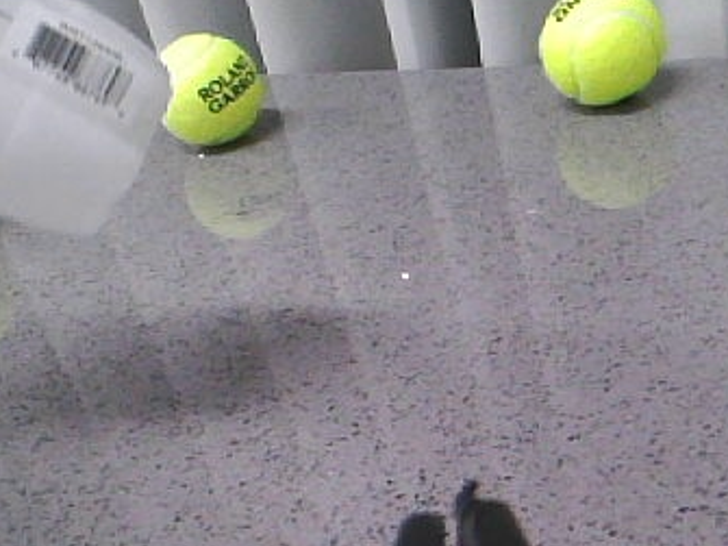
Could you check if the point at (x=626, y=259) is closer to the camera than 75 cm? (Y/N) Y
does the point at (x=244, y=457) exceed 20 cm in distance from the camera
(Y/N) Y
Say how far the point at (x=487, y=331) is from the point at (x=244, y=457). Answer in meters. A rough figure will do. 0.11 m
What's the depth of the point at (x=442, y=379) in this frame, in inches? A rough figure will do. 16 in
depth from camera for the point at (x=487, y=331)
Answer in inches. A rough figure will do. 17 in
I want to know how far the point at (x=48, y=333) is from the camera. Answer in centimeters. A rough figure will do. 51 cm
